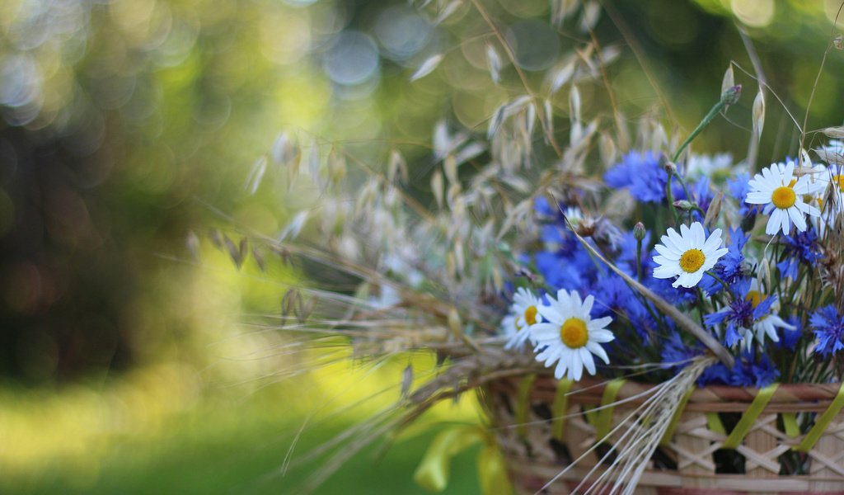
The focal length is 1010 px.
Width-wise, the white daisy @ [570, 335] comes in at 4.4 centimeters.
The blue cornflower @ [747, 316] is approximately 4.1 centimeters in width.
